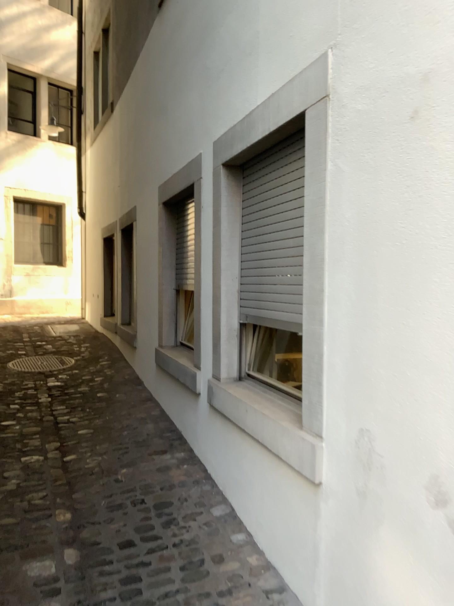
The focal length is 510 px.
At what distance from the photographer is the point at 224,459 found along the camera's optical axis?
268 centimetres

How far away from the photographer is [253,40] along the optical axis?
2285mm

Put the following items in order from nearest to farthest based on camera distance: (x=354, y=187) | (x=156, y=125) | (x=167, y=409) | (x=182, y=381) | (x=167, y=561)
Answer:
1. (x=354, y=187)
2. (x=167, y=561)
3. (x=182, y=381)
4. (x=167, y=409)
5. (x=156, y=125)

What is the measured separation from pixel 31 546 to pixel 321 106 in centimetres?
215

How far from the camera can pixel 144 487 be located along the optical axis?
107 inches

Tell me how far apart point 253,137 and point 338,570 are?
1.75m

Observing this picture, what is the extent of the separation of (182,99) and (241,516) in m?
2.64

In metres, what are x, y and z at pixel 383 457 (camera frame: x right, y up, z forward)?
(0.43, -0.43, 1.40)

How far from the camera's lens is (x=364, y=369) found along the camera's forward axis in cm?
150

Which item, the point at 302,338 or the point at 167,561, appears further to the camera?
the point at 167,561

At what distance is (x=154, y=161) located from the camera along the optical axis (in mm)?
4281

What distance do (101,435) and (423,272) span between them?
2.75 meters

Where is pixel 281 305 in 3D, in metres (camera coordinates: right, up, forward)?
(0.24, -0.02, 2.25)

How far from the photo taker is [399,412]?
4.39ft

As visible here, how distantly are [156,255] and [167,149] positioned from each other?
86cm

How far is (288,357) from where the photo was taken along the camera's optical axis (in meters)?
2.37

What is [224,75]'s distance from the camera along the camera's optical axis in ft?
8.68

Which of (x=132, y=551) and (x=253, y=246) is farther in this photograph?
(x=253, y=246)

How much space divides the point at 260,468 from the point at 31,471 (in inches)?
58.3

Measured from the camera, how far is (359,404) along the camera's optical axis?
152 cm

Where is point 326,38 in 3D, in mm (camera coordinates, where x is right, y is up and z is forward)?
(327, 876, 1684)

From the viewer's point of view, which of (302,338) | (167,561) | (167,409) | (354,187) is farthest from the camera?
(167,409)

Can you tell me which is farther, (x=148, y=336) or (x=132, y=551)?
(x=148, y=336)
